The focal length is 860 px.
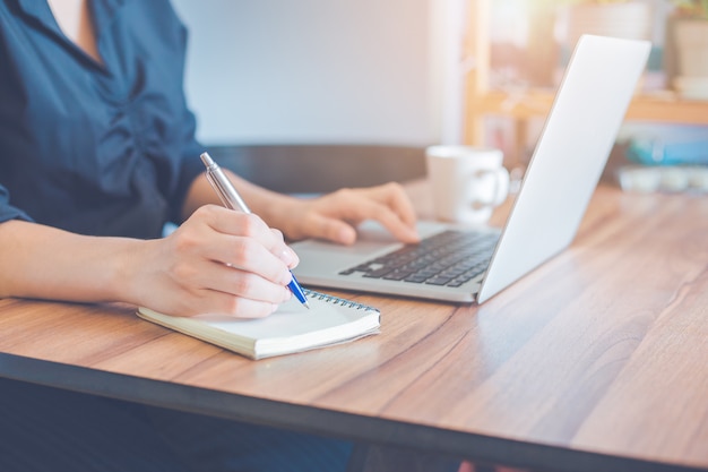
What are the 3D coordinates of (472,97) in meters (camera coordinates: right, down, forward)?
(0.28, -0.33, 2.04)

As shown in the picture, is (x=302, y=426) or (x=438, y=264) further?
(x=438, y=264)

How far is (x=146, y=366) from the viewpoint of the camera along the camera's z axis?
622 millimetres

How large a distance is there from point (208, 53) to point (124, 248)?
6.22ft

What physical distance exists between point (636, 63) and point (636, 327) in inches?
16.6

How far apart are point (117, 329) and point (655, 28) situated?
5.85 feet

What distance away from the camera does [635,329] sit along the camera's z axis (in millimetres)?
744

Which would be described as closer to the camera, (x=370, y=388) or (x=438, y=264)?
(x=370, y=388)

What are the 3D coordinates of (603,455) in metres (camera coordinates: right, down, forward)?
(0.14, 0.12, 0.49)

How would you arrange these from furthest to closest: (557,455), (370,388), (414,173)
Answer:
(414,173)
(370,388)
(557,455)

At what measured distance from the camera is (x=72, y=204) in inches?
45.0

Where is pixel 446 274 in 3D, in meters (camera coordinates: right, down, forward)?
(0.09, 0.04, 0.87)

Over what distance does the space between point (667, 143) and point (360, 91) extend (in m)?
0.84

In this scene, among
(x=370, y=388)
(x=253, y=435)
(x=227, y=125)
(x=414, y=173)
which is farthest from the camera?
(x=227, y=125)

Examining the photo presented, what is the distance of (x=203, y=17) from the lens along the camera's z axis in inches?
101

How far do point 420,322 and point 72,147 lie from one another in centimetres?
57

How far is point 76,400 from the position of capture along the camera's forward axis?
2.73 feet

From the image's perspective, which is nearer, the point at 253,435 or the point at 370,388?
the point at 370,388

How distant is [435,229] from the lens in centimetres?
116

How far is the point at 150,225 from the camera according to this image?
48.3 inches

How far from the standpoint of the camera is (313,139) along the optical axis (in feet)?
8.13

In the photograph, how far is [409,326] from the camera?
74cm

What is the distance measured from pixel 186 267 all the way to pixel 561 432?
0.33m
